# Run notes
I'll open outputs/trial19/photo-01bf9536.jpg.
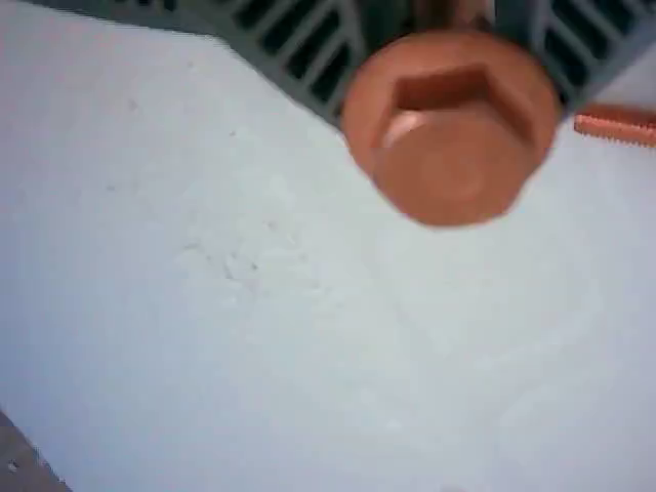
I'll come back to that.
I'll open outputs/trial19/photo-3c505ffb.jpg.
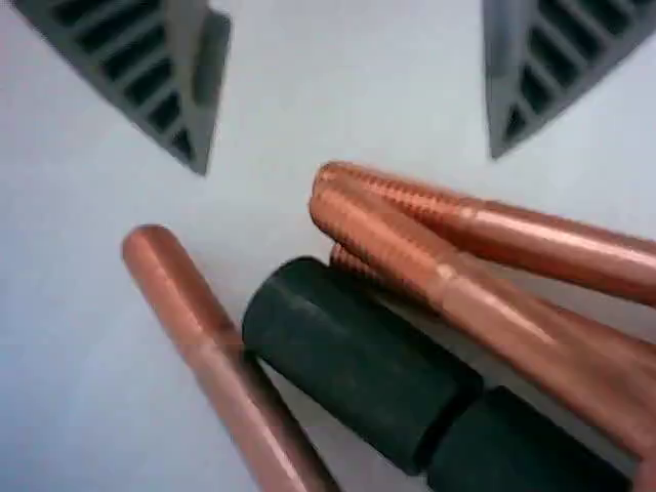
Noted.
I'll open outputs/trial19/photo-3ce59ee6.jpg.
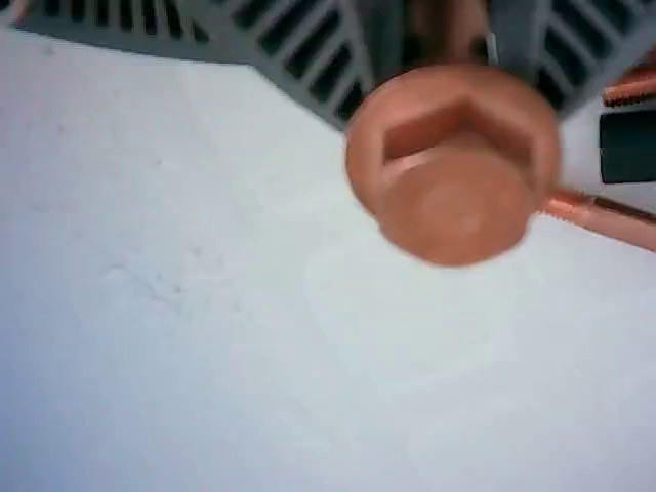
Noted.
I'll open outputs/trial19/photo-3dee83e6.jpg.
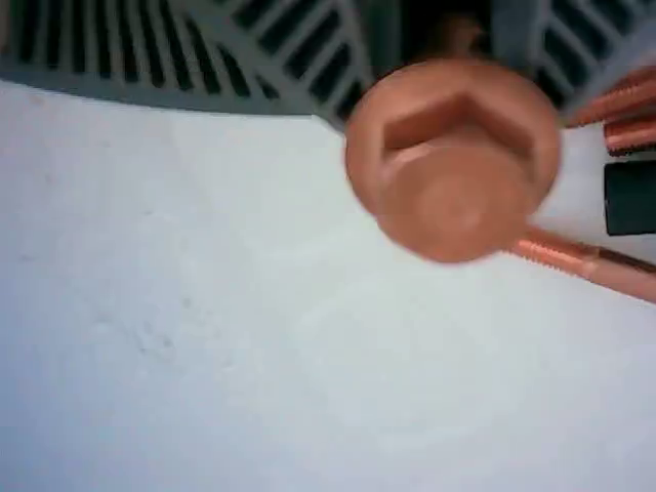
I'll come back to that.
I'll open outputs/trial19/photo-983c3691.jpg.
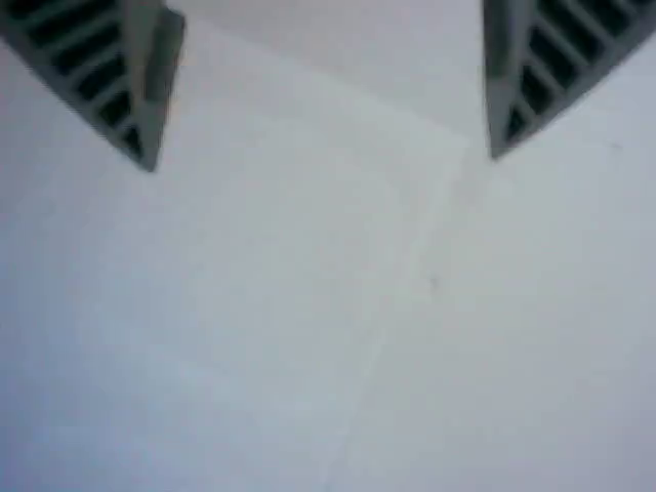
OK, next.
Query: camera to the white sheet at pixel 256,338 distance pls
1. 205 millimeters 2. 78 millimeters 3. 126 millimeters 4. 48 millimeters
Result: 1.
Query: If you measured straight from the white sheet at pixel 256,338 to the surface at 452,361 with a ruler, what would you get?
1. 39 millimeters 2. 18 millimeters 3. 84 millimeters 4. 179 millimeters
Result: 3.
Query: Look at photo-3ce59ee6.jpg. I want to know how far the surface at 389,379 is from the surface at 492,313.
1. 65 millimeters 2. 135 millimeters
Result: 1.
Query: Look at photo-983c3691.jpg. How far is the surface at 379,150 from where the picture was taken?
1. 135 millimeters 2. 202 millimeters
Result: 2.
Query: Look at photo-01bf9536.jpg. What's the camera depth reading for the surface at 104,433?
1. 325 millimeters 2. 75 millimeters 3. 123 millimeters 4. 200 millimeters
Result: 4.
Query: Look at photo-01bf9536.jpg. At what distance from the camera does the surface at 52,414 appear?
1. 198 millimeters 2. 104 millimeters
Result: 1.
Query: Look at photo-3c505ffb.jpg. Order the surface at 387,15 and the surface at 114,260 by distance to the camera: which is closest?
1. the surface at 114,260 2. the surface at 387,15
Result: 2.
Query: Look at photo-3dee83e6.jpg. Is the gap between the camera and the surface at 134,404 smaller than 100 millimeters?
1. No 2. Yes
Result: 1.
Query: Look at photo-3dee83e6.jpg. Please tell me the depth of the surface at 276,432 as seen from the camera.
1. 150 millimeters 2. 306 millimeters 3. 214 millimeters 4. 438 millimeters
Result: 3.
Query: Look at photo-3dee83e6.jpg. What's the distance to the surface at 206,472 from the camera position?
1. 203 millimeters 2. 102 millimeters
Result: 1.
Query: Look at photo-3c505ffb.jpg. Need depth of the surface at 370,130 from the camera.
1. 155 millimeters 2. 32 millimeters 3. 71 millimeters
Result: 1.
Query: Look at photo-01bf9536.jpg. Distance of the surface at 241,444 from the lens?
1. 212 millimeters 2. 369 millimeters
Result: 1.
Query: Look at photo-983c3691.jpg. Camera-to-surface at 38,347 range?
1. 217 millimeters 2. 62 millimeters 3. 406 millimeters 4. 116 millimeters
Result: 1.
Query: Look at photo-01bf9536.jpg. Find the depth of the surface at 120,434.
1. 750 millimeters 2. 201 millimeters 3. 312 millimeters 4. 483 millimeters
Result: 2.
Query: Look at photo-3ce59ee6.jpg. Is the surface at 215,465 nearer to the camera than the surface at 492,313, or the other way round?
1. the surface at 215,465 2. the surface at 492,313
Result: 1.
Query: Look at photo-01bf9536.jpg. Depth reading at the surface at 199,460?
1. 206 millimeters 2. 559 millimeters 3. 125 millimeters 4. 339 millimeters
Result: 1.
